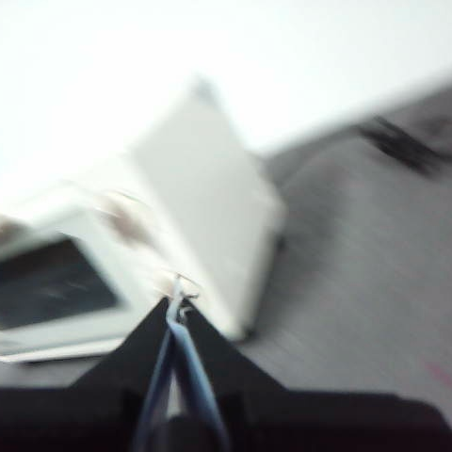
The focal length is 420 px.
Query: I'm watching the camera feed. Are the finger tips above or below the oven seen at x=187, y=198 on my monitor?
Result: below
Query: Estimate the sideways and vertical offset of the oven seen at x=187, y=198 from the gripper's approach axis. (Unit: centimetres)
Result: right: 1.0; down: 3.0
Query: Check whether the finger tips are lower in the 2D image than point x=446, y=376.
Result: no
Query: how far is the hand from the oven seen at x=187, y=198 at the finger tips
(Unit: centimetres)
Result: 20.9
